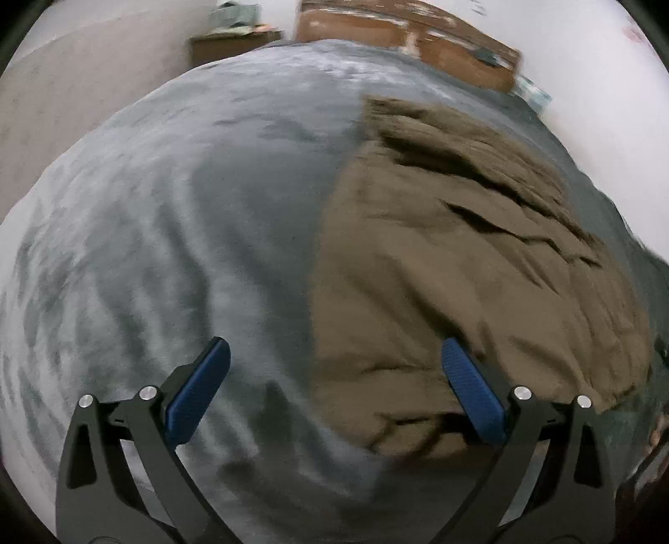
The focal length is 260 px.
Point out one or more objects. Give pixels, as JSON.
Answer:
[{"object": "jacket", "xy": [460, 267]}]

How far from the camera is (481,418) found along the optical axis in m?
0.070

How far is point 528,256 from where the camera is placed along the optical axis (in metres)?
0.176

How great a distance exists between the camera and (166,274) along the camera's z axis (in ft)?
0.619

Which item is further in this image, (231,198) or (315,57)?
(315,57)

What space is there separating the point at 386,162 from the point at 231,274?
20.6cm

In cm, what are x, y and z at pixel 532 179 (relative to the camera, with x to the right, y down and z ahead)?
(32.2, -14.8, 31.2)

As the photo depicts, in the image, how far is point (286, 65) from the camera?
669 mm

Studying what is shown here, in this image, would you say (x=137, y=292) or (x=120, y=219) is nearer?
(x=137, y=292)

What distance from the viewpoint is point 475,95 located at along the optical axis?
1.124 meters

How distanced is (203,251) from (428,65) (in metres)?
1.829

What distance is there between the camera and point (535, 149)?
747 mm

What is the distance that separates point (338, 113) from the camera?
39.5 centimetres

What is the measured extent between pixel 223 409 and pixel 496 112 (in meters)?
1.549

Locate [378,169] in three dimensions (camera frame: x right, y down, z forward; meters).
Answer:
(0.042, -0.098, 0.239)

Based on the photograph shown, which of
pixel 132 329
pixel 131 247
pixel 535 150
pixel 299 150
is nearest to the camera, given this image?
pixel 132 329

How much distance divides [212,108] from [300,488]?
1.832ft

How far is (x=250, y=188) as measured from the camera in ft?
0.846
